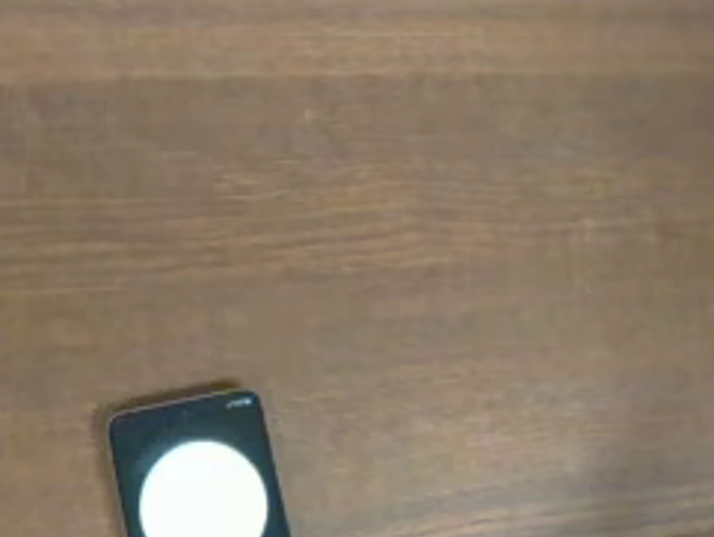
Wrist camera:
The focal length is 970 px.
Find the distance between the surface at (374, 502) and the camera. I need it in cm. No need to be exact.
46 centimetres
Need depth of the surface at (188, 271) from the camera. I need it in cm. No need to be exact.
46 centimetres
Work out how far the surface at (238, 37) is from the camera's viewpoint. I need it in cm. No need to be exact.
50 centimetres
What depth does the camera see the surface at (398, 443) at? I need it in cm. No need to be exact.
47 centimetres
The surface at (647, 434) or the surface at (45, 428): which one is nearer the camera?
The surface at (45, 428)
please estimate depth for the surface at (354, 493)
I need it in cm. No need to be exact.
45 centimetres
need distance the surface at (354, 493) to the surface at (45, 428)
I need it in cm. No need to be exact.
14 centimetres
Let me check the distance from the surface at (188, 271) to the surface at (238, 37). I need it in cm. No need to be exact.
13 centimetres
